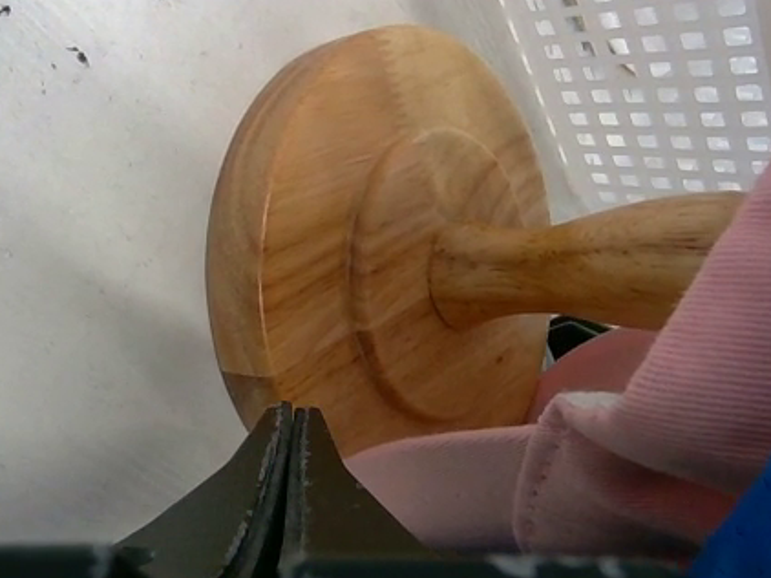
<question>Suppose I mirror this picture across its horizontal axis. Would the pink cap at pixel (766, 308) then appear on the left or right?</question>
<answer>right</answer>
<question>After a vertical flip of this frame, where would the pink cap at pixel (766, 308) appear: right or left?</question>
<answer>right</answer>
